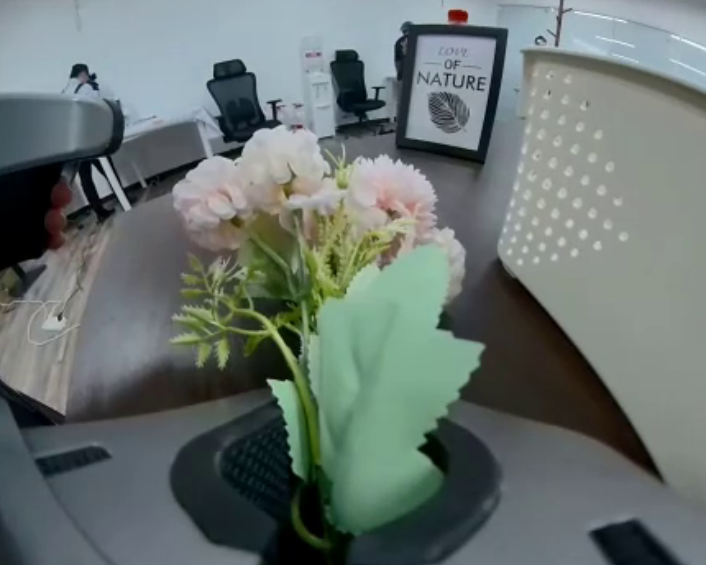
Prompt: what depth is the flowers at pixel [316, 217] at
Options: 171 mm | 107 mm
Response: 107 mm

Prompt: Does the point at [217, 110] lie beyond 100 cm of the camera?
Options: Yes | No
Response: Yes

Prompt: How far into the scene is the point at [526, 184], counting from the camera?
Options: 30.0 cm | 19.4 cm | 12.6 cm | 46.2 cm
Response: 12.6 cm

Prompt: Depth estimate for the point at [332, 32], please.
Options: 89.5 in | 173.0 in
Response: 89.5 in

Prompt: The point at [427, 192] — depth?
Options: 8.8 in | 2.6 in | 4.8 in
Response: 4.8 in

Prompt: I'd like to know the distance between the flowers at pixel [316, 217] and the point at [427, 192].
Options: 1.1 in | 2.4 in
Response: 2.4 in

